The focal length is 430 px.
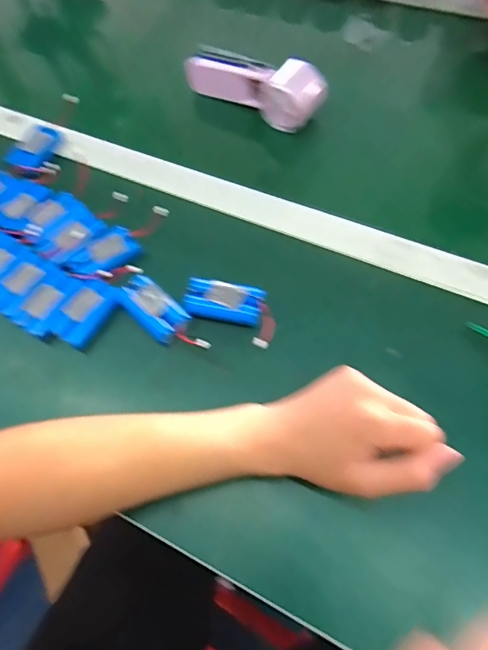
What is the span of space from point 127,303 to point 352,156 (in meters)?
0.35

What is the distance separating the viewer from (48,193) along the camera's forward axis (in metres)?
0.47

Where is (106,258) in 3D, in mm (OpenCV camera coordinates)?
(-136, -66, 426)

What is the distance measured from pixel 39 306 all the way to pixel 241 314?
0.19 m

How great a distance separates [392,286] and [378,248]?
1.53 inches

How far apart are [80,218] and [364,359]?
32.4 cm

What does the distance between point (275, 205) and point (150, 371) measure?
0.683 ft

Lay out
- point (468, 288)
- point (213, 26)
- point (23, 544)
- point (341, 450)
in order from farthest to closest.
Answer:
1. point (23, 544)
2. point (213, 26)
3. point (468, 288)
4. point (341, 450)

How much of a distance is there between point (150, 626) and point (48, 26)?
1.34 metres

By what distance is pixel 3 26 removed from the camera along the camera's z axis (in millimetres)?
1090

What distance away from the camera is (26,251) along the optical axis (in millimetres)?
432

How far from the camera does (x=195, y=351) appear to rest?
1.333ft

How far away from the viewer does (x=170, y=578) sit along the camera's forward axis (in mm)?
458

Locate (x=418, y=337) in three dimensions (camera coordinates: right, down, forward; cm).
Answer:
(16.6, 1.2, 40.8)

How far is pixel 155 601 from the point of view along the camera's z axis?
44.6 centimetres

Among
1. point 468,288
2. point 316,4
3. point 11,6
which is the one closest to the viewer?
point 468,288

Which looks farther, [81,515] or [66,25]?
[66,25]

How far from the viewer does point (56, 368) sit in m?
0.45

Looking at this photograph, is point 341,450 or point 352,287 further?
point 352,287

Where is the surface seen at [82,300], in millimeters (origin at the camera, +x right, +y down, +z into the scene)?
(-150, -23, 400)

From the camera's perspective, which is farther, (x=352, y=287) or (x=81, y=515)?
(x=352, y=287)

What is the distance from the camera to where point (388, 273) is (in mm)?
410

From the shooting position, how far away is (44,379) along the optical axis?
1.489ft
